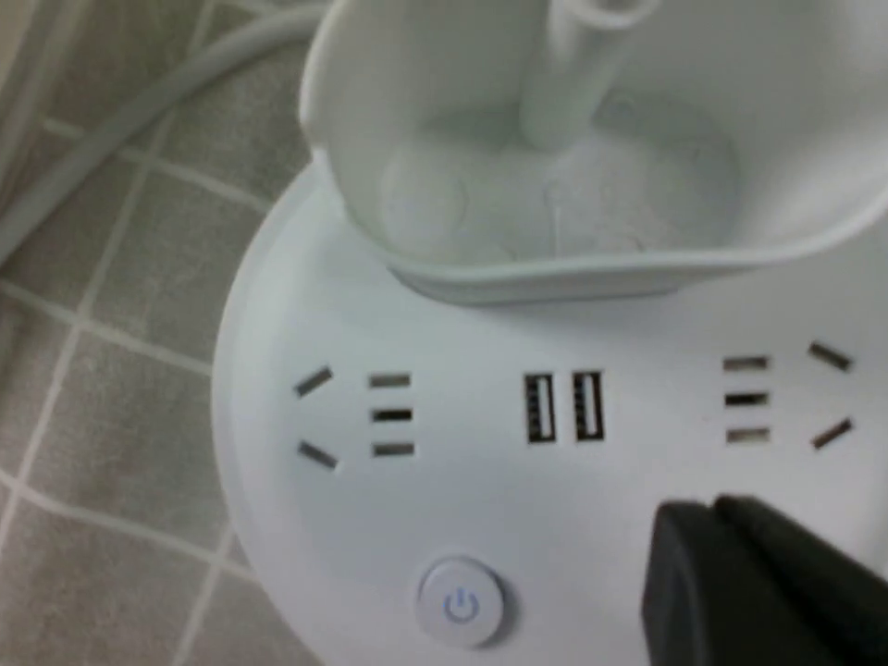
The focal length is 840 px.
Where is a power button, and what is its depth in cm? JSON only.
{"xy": [462, 602], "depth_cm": 15.2}
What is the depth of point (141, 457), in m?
0.184
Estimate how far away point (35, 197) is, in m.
0.177
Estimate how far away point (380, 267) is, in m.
0.152
